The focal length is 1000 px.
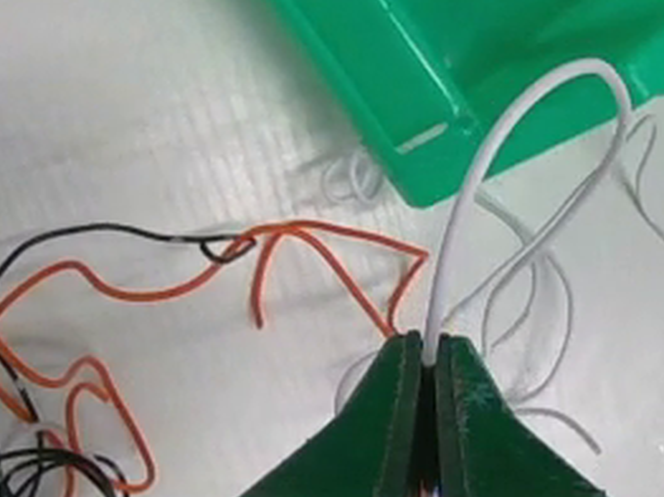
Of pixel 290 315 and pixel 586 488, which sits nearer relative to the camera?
pixel 586 488

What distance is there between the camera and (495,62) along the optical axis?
0.880 ft

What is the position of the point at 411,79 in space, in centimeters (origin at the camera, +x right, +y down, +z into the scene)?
(1.8, -3.8, 22.4)

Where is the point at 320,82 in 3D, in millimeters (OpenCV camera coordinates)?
(-3, -43, 261)

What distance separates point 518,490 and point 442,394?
31mm

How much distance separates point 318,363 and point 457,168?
70mm

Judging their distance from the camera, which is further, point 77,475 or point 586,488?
point 77,475

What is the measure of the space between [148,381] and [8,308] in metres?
0.038

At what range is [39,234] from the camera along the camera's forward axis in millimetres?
248

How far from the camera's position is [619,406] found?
285 mm

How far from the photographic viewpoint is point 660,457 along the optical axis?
28.9cm

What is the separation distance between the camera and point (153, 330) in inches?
10.05

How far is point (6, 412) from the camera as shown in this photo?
0.249 meters

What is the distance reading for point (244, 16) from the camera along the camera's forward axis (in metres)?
0.256

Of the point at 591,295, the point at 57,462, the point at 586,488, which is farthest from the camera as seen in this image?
the point at 591,295

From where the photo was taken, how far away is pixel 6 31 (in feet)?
0.802

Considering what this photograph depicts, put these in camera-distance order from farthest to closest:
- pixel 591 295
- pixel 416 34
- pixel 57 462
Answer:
1. pixel 591 295
2. pixel 57 462
3. pixel 416 34

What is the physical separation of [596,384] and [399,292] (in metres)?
0.067

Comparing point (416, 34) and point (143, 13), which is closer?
point (416, 34)

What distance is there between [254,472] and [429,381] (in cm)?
14.8

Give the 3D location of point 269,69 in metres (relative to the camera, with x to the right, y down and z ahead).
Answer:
(-0.015, -0.046, 0.258)

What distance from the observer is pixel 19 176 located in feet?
0.809

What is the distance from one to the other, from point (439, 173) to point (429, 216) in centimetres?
4.1
